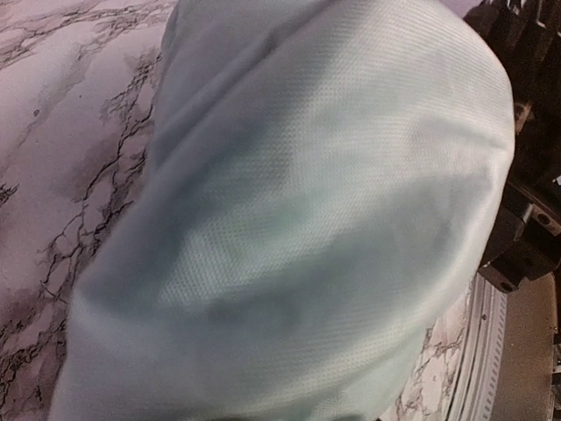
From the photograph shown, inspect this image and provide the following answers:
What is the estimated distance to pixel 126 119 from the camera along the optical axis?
17.4cm

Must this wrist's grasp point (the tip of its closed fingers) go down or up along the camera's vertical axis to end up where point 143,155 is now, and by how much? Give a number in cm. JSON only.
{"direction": "up", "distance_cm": 9.2}

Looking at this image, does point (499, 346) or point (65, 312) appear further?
point (499, 346)

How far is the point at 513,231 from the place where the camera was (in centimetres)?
8.7

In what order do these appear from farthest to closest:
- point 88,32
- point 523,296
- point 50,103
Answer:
1. point 523,296
2. point 88,32
3. point 50,103

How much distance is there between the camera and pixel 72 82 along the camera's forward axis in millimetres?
160

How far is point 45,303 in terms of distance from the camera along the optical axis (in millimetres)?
114

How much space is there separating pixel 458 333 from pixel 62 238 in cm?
35.7

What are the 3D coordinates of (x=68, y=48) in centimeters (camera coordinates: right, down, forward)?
(-17.4, -13.4, 16.6)

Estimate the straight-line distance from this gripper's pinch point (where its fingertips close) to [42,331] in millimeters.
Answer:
126

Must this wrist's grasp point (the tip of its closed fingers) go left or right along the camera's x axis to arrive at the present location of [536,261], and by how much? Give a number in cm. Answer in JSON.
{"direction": "right", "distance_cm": 11.7}

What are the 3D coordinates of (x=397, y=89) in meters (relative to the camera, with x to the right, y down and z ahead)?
(0.023, -0.026, 0.054)

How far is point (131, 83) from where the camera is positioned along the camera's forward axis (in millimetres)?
186

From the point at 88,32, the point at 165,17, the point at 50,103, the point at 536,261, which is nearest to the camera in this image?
the point at 536,261

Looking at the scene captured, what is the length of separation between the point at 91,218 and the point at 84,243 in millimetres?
15

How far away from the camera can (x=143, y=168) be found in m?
0.170

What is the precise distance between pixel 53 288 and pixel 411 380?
0.269 metres

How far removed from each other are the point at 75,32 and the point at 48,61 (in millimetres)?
42

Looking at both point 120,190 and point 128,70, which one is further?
point 128,70

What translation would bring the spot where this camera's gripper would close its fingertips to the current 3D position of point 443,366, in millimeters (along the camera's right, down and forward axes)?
(155, 95, 146)

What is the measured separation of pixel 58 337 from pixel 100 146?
116 millimetres

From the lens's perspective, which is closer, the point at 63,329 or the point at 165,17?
the point at 63,329

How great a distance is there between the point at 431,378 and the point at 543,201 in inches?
8.45

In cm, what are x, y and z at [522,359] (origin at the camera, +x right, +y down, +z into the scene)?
(39.7, 23.9, 34.6)

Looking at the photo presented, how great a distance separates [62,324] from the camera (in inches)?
4.54

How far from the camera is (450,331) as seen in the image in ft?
0.862

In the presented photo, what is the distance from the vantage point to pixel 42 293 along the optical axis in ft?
0.376
